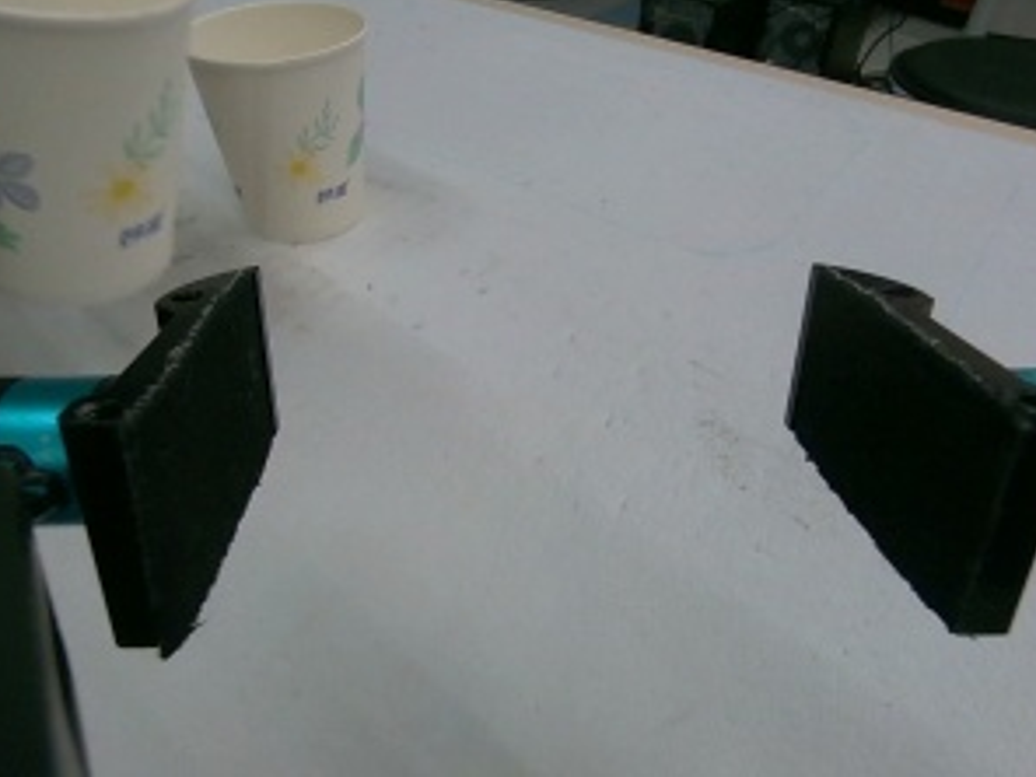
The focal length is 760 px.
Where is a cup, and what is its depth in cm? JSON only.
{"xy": [306, 103], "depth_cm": 28.0}
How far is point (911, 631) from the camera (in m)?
0.19
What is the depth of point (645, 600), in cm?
19.6
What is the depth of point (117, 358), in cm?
26.8
